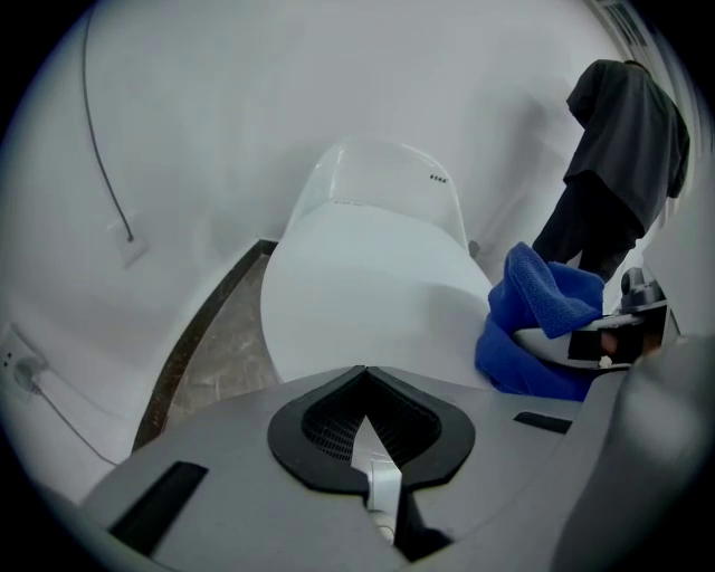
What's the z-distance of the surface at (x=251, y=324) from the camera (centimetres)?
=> 56.5 cm
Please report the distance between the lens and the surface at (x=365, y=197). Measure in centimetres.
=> 38.6 cm
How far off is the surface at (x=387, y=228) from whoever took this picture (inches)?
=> 12.1 in
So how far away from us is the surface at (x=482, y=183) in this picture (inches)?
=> 24.5 in
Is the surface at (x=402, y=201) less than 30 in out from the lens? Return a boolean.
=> true
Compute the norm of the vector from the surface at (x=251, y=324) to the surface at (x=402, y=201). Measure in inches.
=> 25.8 in
